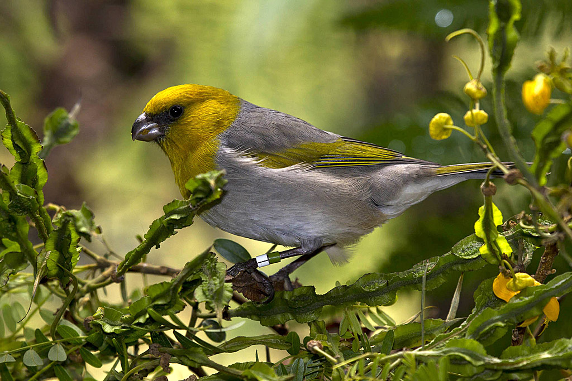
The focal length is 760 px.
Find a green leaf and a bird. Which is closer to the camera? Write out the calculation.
Green leaf: at (353, 292), depth ~ 26.8 cm
Bird: at (288, 172), depth ~ 33.9 cm
Depths: 26.8 < 33.9
Closer: green leaf
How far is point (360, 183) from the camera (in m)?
0.350
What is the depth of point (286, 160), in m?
0.348
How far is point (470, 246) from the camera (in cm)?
25.7
